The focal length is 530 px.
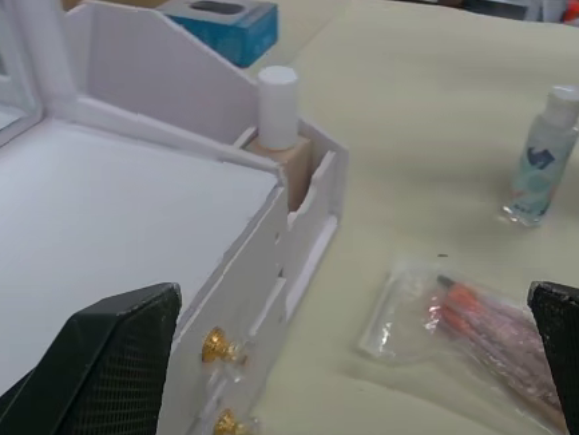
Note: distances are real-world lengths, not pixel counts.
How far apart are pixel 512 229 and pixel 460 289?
8.4cm

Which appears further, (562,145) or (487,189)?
(487,189)

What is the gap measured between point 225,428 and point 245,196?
0.102 meters

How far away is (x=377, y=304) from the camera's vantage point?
1.086 ft

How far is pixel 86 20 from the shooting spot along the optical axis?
13.61 inches

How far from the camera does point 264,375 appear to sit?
28.1cm

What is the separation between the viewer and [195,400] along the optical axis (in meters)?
0.199

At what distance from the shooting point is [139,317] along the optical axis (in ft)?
0.266

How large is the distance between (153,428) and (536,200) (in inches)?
13.80

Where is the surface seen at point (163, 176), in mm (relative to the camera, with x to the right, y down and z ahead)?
(-55, -18, 234)

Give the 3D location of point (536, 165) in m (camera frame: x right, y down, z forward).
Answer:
(0.170, -0.036, 0.355)

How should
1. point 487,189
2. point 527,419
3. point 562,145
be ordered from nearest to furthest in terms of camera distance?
point 527,419, point 562,145, point 487,189

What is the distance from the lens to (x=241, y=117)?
1.147 feet

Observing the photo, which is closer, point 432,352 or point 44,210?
point 44,210

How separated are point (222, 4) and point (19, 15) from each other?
424mm

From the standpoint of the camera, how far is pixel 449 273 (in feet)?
1.145

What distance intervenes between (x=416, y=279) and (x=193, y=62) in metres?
0.201

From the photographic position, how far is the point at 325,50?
2.114 ft

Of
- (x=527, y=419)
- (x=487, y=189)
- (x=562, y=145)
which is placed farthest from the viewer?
(x=487, y=189)

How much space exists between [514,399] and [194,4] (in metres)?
0.535

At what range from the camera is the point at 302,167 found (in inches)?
13.28

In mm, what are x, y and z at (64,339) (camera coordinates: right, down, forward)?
(-31, 17, 72)
